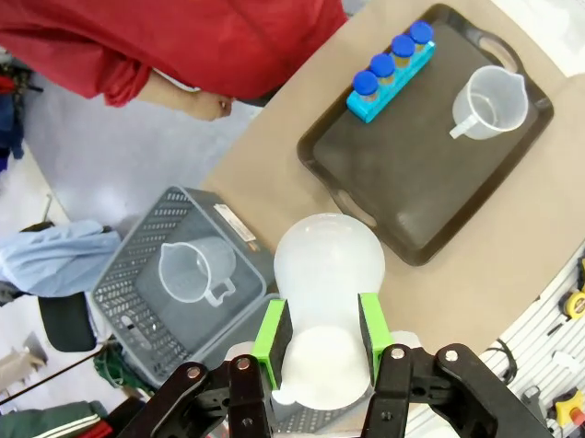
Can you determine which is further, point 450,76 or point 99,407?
point 99,407

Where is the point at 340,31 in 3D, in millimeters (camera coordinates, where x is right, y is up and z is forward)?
(85, 334, 528)

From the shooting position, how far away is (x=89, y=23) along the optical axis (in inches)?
12.83

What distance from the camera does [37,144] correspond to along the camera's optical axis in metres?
1.905

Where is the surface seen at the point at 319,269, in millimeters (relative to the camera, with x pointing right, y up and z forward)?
(15, -28, 185)

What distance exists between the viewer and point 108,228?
1523mm

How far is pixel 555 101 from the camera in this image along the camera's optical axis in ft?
1.467

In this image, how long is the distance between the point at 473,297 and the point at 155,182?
5.239 ft

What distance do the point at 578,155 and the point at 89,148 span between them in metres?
2.236

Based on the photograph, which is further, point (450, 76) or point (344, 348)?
point (450, 76)

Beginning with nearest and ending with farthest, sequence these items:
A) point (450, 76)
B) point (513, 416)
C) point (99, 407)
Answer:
point (513, 416)
point (450, 76)
point (99, 407)

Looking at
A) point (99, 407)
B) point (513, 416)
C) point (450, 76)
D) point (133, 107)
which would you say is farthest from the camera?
point (133, 107)

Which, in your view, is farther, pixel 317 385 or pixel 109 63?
pixel 109 63

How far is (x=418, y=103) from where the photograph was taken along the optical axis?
507 mm

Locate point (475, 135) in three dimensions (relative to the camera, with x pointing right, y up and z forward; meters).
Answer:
(0.286, 0.131, 0.458)

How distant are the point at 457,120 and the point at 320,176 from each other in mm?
242

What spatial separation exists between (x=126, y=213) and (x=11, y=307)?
5.914ft

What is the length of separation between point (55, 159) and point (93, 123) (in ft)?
1.434

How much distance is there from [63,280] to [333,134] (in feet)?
4.416

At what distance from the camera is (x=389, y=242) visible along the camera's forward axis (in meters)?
0.515

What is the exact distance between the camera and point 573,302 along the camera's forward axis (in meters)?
0.540

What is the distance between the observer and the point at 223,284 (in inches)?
22.20

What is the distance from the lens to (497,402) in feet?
0.226
